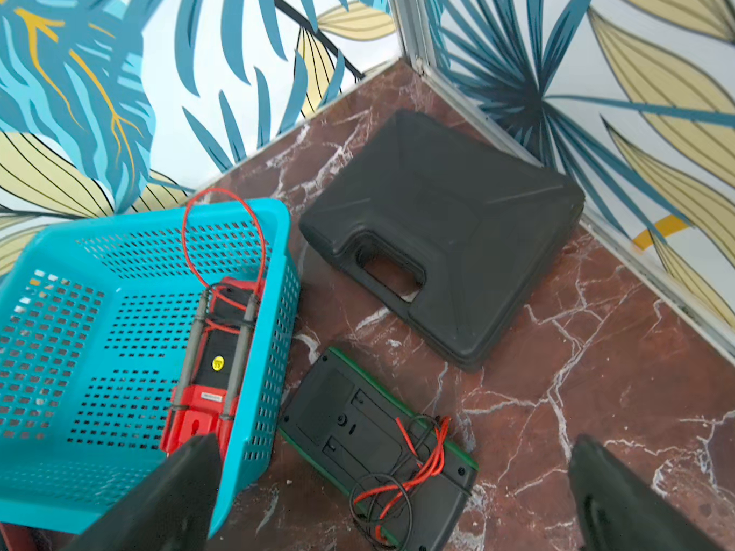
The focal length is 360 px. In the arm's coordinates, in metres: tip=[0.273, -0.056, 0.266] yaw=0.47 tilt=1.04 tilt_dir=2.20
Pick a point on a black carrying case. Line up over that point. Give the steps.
Black carrying case: at (430, 201)
Where the gripper would land: (465, 477)
Offset right in the image ≈ -0.008 m
Offset up in the image ≈ 0.221 m
Image right, in the arm's axes = (cos(yaw), sin(yaw)) = (cos(0.47), sin(0.47)) = (0.892, 0.453)
Image up, in the arm's axes = (-sin(yaw), cos(yaw)) = (-0.453, 0.892)
Move = offset right × image right + offset up × image up = -0.008 × (0.892, 0.453) + 0.221 × (-0.453, 0.892) = (-0.107, 0.194) m
New position = tip + move = (0.273, -0.056) + (-0.107, 0.194) = (0.166, 0.138) m
Length of the move = √((-0.107)² + 0.194²) = 0.222 m
Already lined up (within 0.02 m)? 0.222 ≥ 0.02, so no
